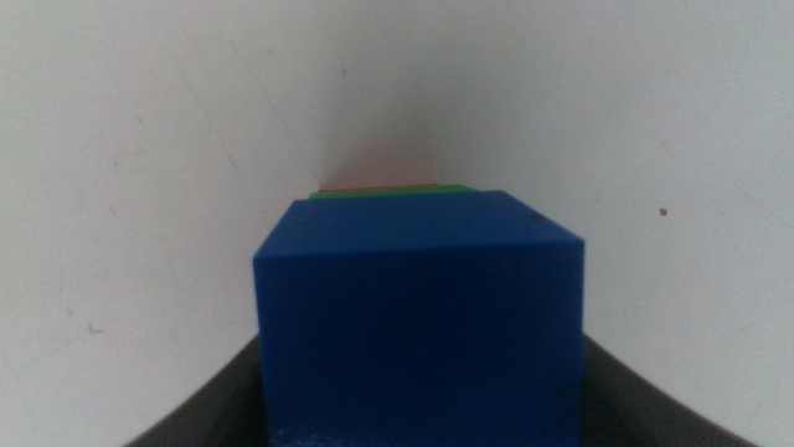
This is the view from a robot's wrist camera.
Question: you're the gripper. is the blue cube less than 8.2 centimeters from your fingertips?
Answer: Yes.

